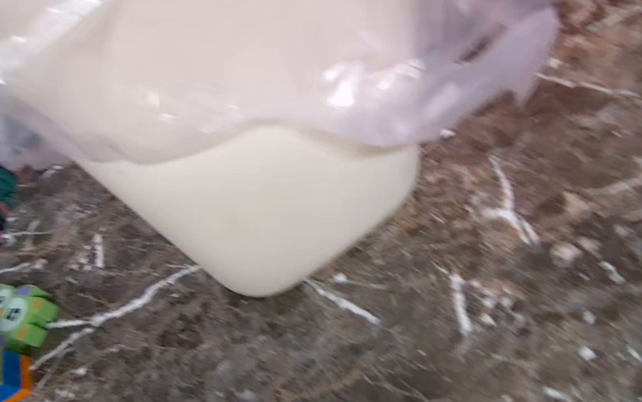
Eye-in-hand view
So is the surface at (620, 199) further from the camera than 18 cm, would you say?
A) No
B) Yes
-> B)
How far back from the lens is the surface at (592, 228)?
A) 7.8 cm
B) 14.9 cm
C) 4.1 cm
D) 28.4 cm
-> D)
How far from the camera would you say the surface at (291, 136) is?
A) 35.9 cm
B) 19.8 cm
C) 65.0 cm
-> B)
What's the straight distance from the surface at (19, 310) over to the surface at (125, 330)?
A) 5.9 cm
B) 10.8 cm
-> B)
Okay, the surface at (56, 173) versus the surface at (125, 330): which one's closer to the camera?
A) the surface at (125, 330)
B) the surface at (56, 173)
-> A)
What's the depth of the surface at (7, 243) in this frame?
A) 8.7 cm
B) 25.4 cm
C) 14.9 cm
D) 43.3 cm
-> D)
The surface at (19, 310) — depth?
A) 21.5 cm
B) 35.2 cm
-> B)
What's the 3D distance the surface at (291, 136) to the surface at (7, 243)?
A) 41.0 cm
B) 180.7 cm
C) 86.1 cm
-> A)
